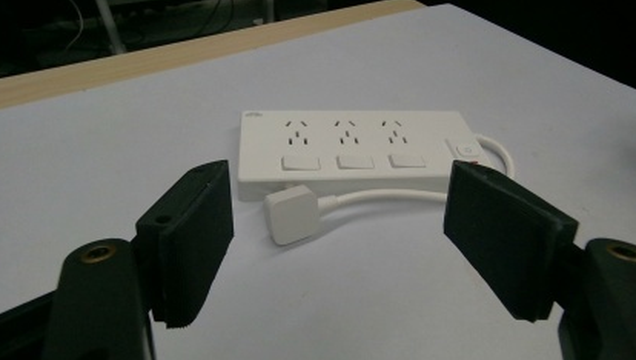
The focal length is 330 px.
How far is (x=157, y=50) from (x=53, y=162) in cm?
23.8

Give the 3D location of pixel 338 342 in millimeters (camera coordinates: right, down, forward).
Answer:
(12, 96, 197)

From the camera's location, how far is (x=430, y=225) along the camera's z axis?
0.858 ft

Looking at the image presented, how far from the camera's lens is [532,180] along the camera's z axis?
307 millimetres

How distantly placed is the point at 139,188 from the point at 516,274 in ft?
0.879

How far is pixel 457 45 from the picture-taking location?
482 mm

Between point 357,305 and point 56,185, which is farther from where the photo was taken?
point 56,185

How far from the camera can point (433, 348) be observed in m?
0.200

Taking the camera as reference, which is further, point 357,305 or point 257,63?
point 257,63

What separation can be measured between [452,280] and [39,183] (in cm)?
32.1

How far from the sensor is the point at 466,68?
1.444ft

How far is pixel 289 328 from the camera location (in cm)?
20.0

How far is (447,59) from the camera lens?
1.478 feet

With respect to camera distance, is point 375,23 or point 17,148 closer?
point 17,148

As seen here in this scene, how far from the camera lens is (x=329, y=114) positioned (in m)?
0.310

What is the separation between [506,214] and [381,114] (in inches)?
9.65

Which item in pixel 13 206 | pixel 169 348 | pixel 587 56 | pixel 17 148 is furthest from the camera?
pixel 587 56

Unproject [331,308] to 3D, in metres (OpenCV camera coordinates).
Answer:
(0.008, 0.081, 0.210)

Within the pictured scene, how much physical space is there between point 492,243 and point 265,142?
21.9 centimetres

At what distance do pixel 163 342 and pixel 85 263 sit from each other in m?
0.148

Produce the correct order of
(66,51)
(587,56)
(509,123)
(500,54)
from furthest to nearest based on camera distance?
(66,51) > (587,56) > (500,54) > (509,123)

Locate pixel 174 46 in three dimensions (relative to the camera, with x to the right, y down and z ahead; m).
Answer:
(-0.199, -0.185, 0.461)

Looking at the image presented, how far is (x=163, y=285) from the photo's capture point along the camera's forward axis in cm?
7.0
